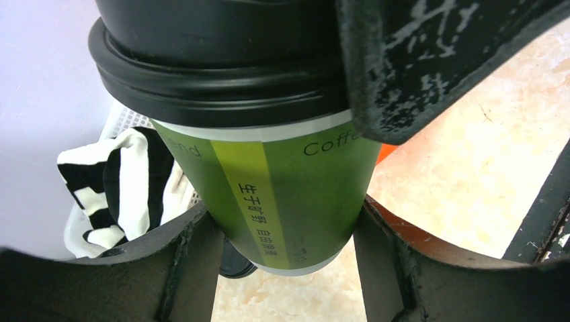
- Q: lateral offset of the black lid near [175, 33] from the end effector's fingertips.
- Left: 1.9 centimeters.
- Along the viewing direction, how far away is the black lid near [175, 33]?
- 4.9 centimeters.
